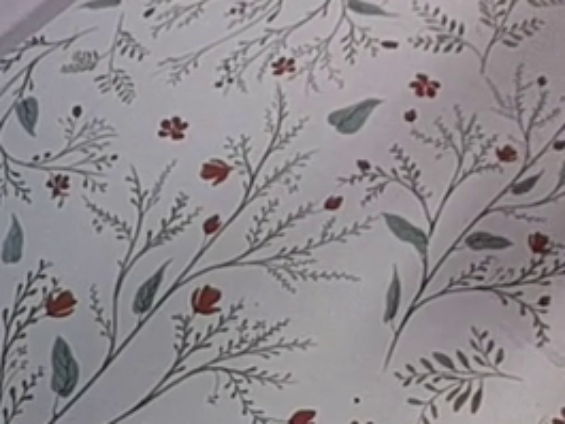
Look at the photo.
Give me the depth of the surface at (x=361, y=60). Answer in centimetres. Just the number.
41.4

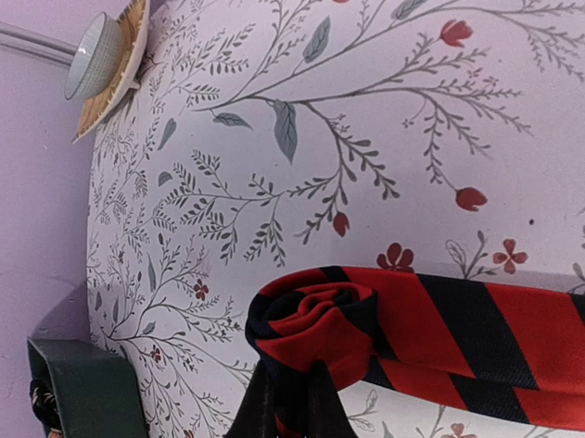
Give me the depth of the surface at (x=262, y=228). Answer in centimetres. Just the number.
16.7

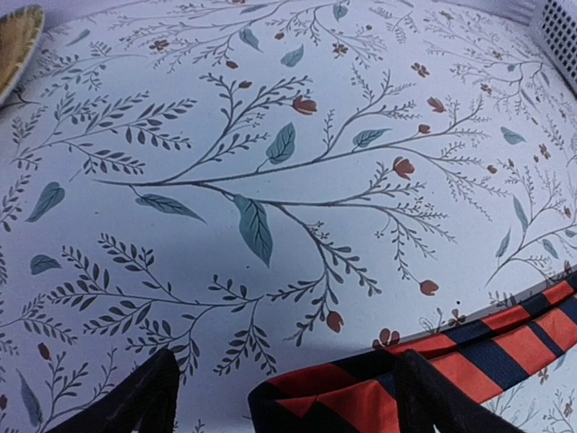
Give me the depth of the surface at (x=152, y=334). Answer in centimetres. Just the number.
13.0

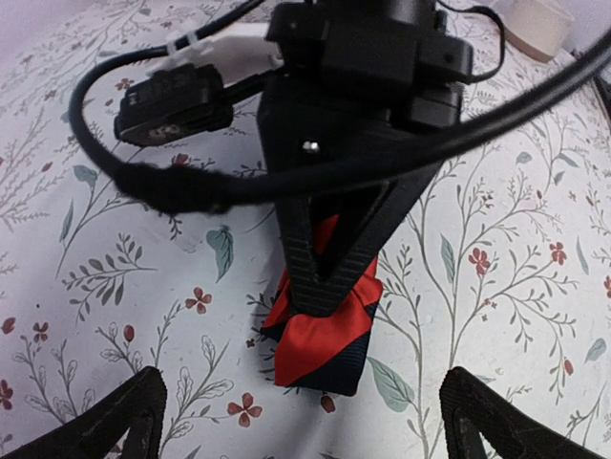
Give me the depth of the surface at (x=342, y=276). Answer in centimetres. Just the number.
12.2

